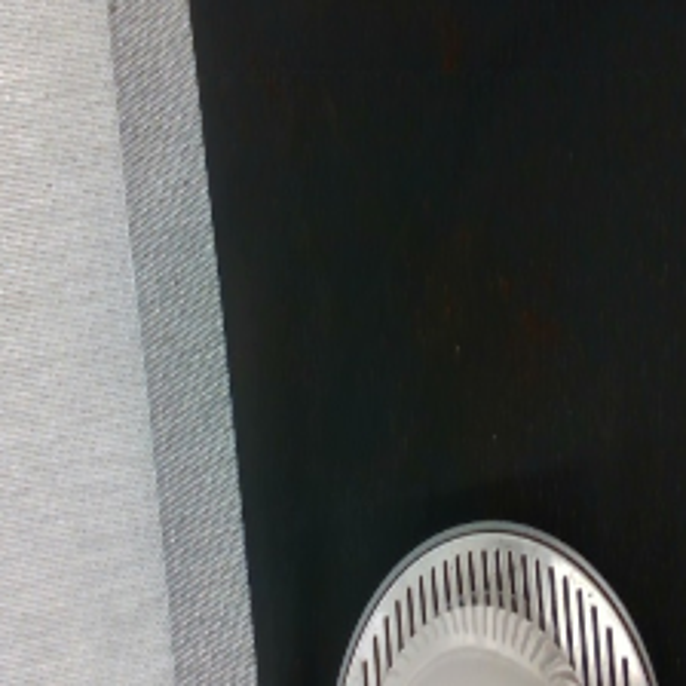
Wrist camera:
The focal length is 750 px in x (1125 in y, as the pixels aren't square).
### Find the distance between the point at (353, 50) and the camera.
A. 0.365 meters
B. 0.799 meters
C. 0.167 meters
A

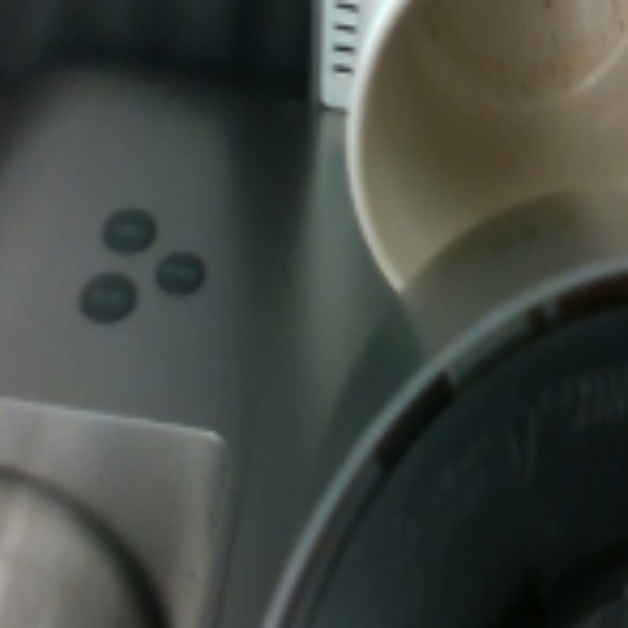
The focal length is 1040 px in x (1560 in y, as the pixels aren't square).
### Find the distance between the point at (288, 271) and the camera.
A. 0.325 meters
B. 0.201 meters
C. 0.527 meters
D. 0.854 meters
A

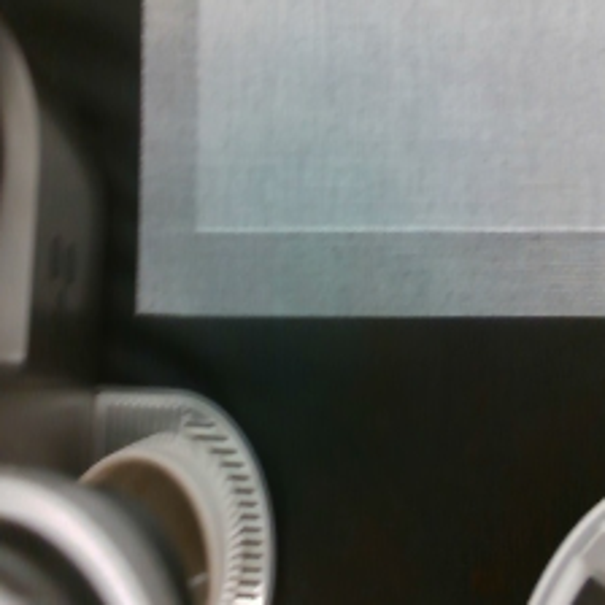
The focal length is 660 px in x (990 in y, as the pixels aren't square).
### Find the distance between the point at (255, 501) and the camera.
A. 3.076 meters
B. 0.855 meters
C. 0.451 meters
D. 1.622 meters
C

